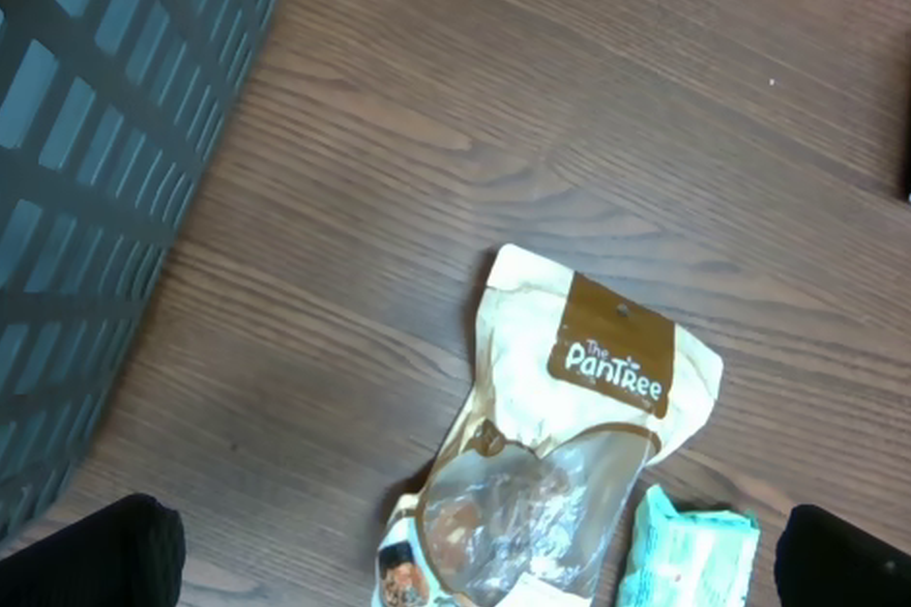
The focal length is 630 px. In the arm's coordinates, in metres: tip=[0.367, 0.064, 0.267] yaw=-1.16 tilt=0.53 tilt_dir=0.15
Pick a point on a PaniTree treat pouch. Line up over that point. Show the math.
PaniTree treat pouch: at (594, 389)
Spot straight below the gripper: (402, 392)
Offset right in the image: about 0.099 m
Offset up in the image: about 0.006 m
Image right, in the arm's axes = (cos(yaw), sin(yaw)) = (cos(-1.16), sin(-1.16)) = (0.399, -0.917)
Image up, in the arm's axes = (-sin(yaw), cos(yaw)) = (0.917, 0.399)
Move = offset right * image right + offset up * image up = 0.099 * (0.399, -0.917) + 0.006 * (0.917, 0.399) = (0.045, -0.088) m
Target = tip + move = (0.367, 0.064) + (0.045, -0.088) = (0.412, -0.024) m
Distance to move = sqrt(0.045^2 + (-0.088)^2) = 0.099 m
Already lined up (within 0.02 m)? 0.099 >= 0.02, so no
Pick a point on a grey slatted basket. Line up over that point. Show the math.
Grey slatted basket: at (49, 80)
Spot straight below the gripper: (402, 392)
Offset right in the image: about -0.103 m
Offset up in the image: about 0.097 m
Image right, in the arm's axes = (cos(yaw), sin(yaw)) = (cos(-1.16), sin(-1.16)) = (0.399, -0.917)
Image up, in the arm's axes = (-sin(yaw), cos(yaw)) = (0.917, 0.399)
Move = offset right * image right + offset up * image up = -0.103 * (0.399, -0.917) + 0.097 * (0.917, 0.399) = (0.048, 0.133) m
Target = tip + move = (0.367, 0.064) + (0.048, 0.133) = (0.415, 0.197) m
Distance to move = sqrt(0.048^2 + 0.133^2) = 0.141 m
Already lined up (within 0.02 m)? 0.141 >= 0.02, so no
